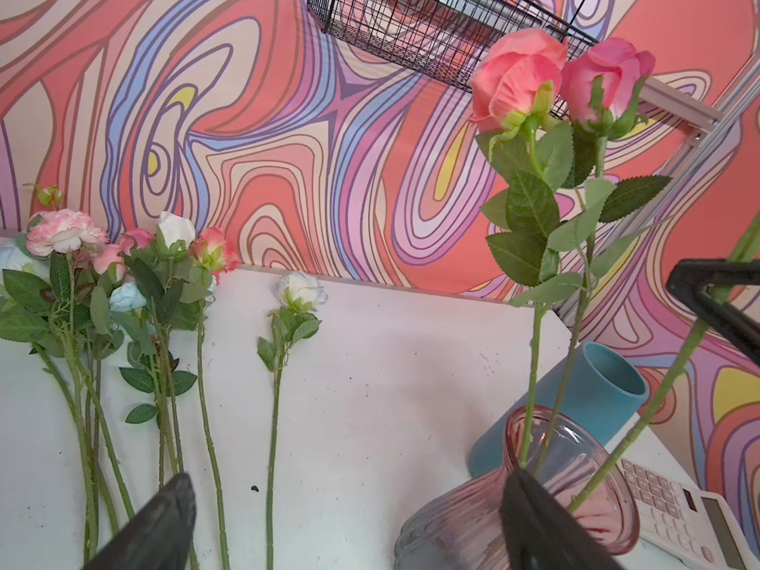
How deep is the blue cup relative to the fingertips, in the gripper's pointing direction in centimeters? 21.9
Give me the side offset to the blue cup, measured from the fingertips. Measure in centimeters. 25.6 to the right
